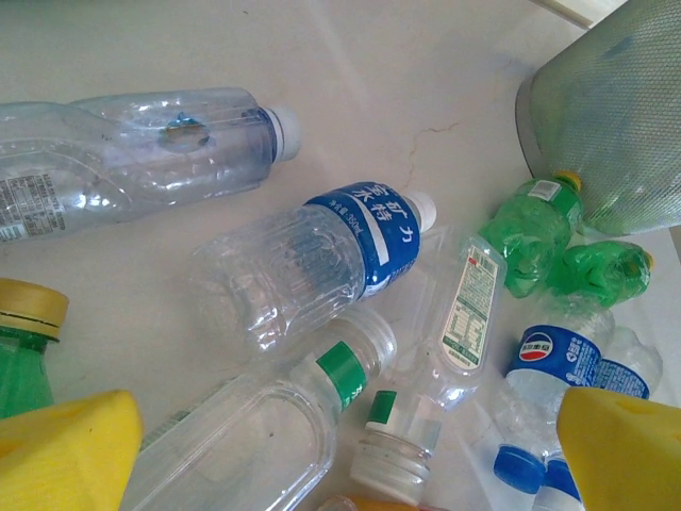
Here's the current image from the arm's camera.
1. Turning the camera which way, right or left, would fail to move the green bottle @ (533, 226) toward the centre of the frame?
left
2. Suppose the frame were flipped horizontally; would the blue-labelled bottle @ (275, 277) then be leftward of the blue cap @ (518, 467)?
no
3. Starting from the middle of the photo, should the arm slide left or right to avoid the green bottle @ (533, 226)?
left
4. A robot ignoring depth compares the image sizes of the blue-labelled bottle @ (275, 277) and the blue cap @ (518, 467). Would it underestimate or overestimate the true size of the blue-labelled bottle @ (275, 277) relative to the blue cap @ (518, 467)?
overestimate
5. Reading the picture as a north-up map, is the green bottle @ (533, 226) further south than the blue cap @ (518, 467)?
no
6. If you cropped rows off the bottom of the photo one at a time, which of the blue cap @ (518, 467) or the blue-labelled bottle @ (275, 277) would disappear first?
the blue cap
